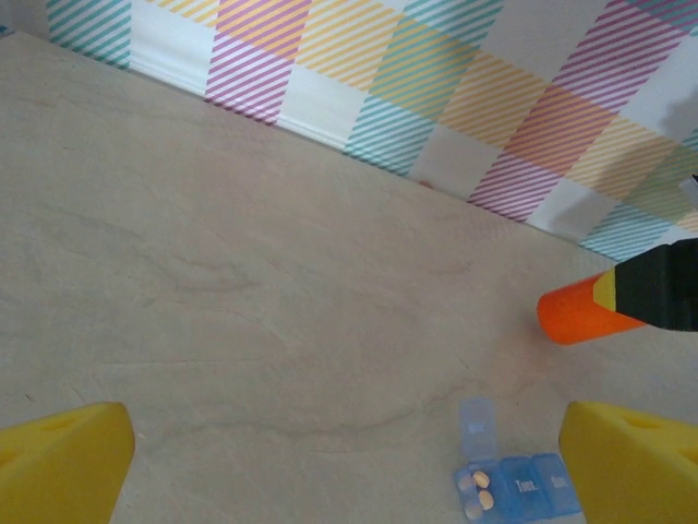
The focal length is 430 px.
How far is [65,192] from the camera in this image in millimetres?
337

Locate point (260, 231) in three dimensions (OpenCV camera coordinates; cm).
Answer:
(-7.5, -2.8, 38.7)

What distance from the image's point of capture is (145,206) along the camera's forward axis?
0.358 meters

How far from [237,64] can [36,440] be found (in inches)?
18.74

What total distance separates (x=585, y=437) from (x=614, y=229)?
0.586 metres

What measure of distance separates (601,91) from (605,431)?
1.605ft

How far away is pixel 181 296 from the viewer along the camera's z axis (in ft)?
1.031

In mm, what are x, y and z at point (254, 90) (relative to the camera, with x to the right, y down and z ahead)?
(-101, -199, 490)

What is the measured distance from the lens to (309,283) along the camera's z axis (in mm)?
367

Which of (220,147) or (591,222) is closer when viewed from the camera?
(220,147)

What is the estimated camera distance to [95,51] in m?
0.476

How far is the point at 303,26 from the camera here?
44.0cm

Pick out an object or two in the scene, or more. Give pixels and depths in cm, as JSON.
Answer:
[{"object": "translucent pale-blue pill-box strip", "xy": [524, 485], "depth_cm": 28.7}]

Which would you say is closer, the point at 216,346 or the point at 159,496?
the point at 159,496

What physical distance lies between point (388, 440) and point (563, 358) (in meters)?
0.227

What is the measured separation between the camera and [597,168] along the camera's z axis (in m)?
0.514

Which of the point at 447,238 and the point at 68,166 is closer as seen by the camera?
the point at 68,166

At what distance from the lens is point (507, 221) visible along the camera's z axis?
0.562 m
